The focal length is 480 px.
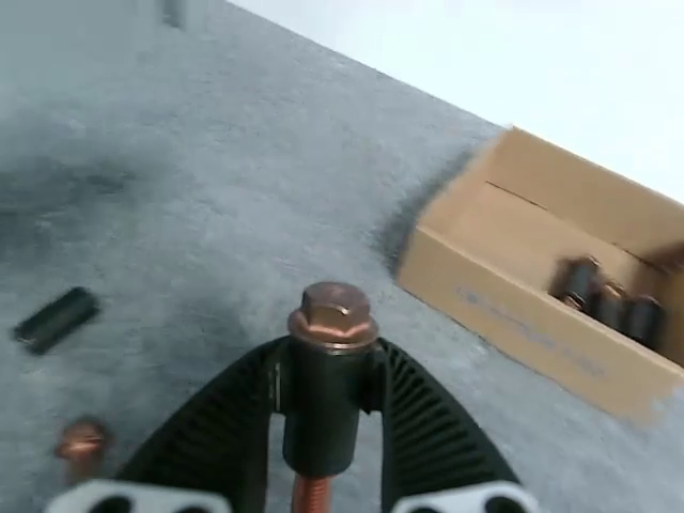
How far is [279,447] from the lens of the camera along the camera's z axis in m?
0.214

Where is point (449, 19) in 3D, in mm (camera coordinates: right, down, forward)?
(83, -209, 427)

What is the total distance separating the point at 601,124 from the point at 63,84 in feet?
1.429

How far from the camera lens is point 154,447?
0.264ft

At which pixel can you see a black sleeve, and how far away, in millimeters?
(324, 422), 118 millimeters

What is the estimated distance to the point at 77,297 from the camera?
0.770 ft

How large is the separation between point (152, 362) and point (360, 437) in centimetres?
10.5

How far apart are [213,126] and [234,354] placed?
0.672ft

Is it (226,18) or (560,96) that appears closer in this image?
(560,96)

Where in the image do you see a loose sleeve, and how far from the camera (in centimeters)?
[56, 317], 22.5 centimeters

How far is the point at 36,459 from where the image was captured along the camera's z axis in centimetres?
19.5

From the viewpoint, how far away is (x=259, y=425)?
9.3cm

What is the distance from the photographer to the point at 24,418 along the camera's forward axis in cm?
20.4

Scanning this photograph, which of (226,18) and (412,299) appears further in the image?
(226,18)

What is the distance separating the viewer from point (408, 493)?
0.079 meters

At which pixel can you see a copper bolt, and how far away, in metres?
[335, 312], 0.114 metres

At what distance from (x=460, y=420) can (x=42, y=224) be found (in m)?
0.274

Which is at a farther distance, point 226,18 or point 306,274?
point 226,18

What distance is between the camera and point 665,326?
0.288 m

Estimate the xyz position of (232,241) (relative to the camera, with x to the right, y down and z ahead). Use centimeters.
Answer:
(-7.5, -0.9, 29.3)
